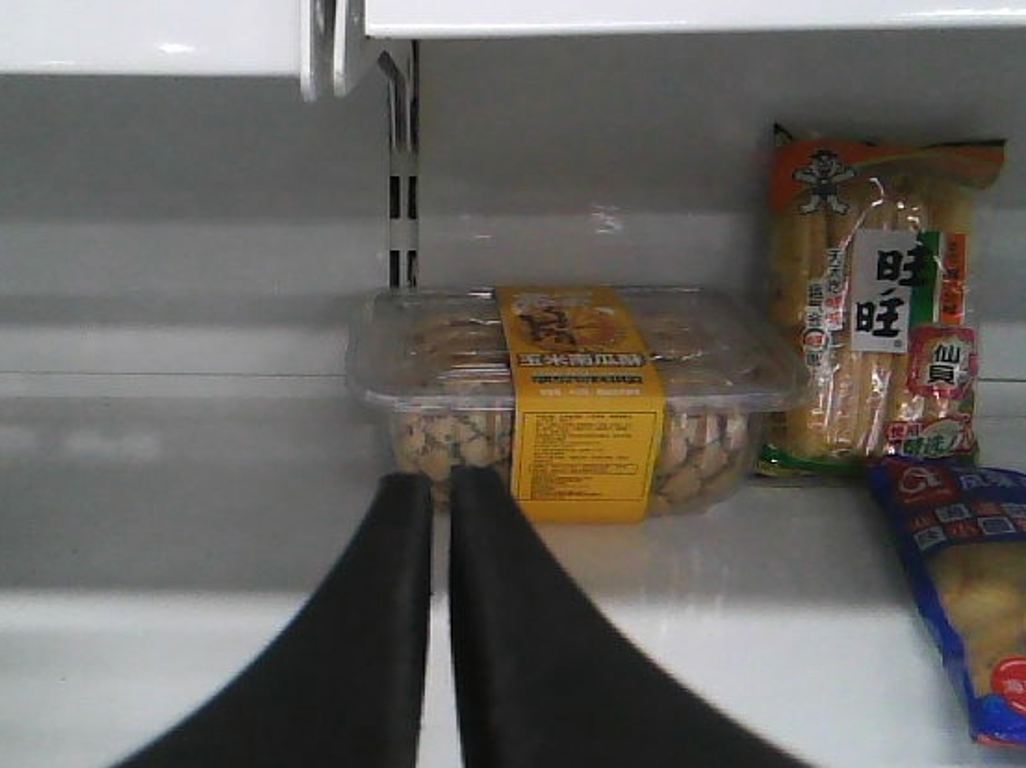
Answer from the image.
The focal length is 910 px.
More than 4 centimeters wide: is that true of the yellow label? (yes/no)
Yes.
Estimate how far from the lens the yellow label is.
About 45.2 centimeters.
